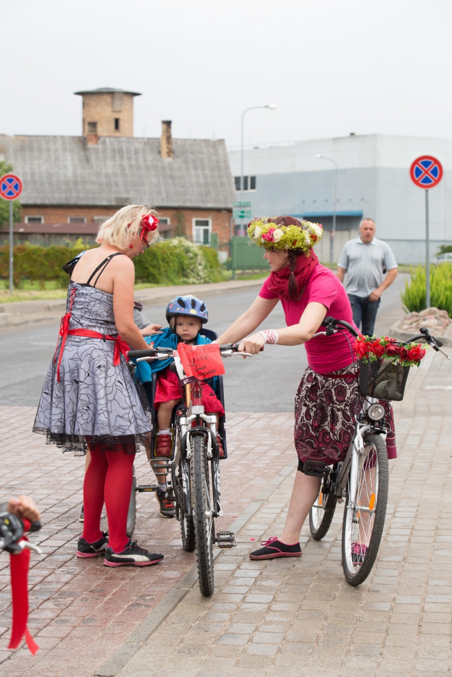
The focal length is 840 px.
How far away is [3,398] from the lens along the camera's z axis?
32.8 ft

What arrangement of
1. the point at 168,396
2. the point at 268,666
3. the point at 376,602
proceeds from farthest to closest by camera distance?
the point at 168,396
the point at 376,602
the point at 268,666

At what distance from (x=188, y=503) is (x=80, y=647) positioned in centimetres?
90

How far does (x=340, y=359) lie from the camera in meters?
4.47

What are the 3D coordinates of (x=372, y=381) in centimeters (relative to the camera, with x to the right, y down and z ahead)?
(71, 21, 405)

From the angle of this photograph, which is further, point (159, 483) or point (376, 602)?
point (159, 483)

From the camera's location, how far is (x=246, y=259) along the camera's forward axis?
1719 inches

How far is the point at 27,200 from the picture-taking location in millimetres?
52312

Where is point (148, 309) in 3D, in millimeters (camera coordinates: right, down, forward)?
(-2088, -782, 22562)

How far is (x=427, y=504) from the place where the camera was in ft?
18.6

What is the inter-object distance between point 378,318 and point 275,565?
1678 centimetres

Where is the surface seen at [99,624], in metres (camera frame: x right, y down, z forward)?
(-0.58, 1.31, 3.83)

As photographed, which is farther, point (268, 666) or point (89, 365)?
point (89, 365)

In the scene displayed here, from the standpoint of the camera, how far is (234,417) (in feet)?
29.4

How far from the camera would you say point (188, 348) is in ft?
13.7

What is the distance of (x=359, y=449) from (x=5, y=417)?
5495mm

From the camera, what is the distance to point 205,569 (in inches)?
157

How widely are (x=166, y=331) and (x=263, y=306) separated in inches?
26.1

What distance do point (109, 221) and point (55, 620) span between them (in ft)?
6.70

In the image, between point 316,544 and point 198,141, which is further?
point 198,141

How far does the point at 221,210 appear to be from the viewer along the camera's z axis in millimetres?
53625

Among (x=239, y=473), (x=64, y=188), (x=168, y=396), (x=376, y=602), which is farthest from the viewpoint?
(x=64, y=188)

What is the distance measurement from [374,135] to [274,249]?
66918mm
